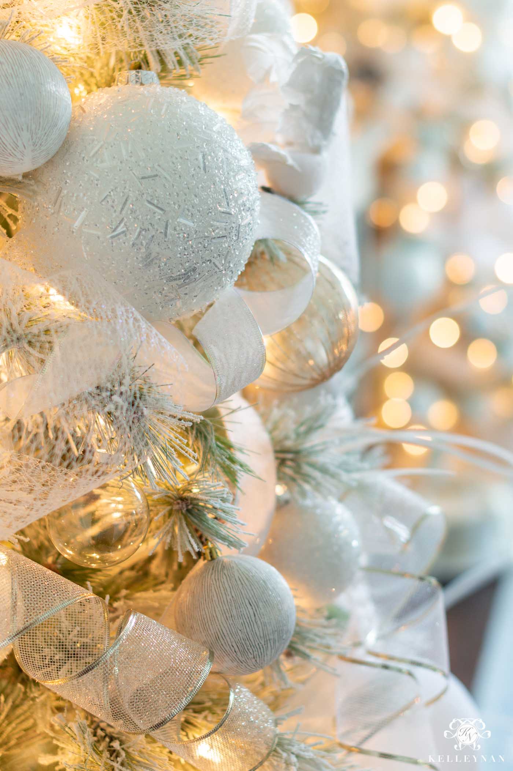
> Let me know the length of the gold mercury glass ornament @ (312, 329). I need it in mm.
The estimated length of the gold mercury glass ornament @ (312, 329) is 103mm.
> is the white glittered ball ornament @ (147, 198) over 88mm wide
yes
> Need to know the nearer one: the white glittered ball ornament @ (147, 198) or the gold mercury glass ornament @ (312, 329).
When the white glittered ball ornament @ (147, 198) and the gold mercury glass ornament @ (312, 329) are compared by distance to the camera, the closer is the white glittered ball ornament.
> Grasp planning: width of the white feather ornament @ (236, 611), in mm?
To grasp the white feather ornament @ (236, 611), the gripper must open about 76mm.
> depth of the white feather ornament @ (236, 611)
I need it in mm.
From where the picture was taken, the white feather ornament @ (236, 611) is about 611mm away.
